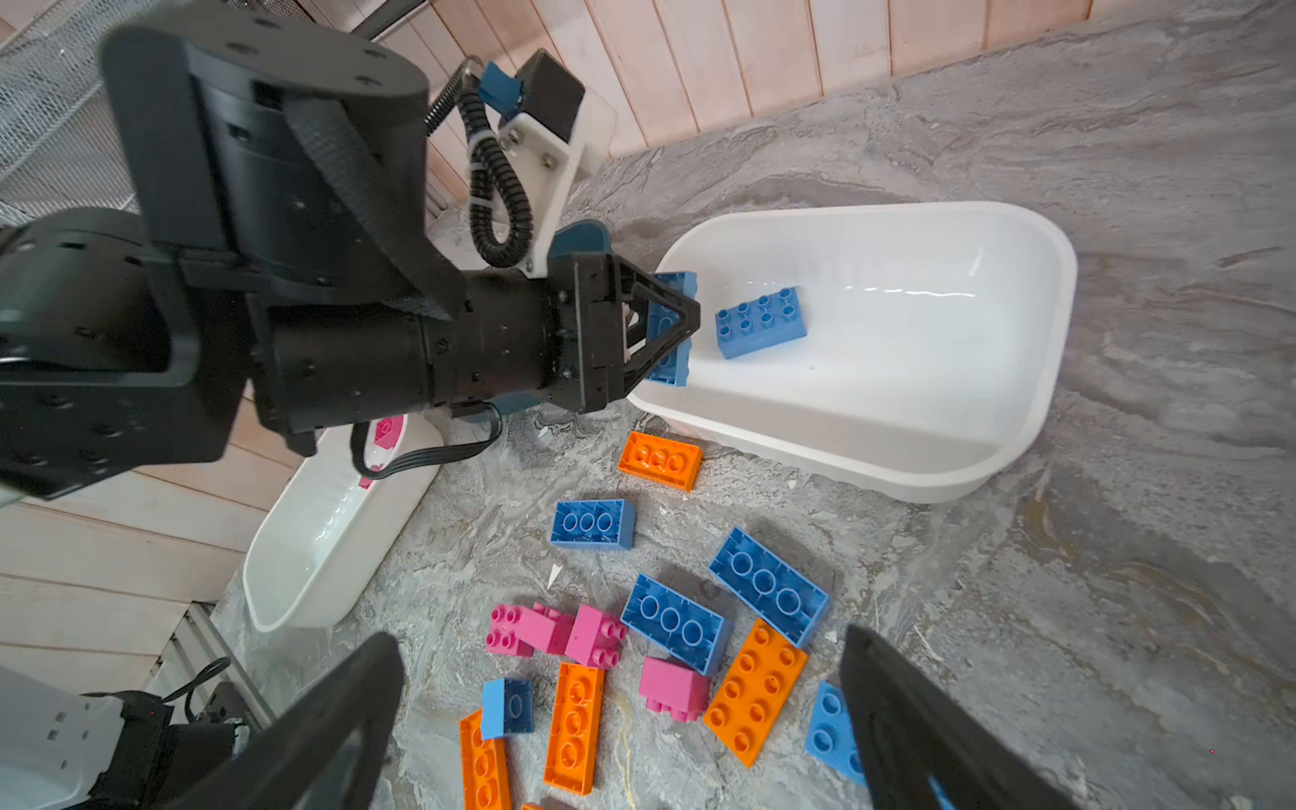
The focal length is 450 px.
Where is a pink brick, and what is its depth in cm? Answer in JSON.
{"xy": [677, 690], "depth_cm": 25.5}
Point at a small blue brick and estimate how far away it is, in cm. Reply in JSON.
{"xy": [758, 325], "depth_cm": 34.6}
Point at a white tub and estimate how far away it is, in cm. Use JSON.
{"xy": [902, 403], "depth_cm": 28.8}
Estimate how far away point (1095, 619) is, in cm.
20.7
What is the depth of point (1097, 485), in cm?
22.6
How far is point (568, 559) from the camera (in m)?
0.370
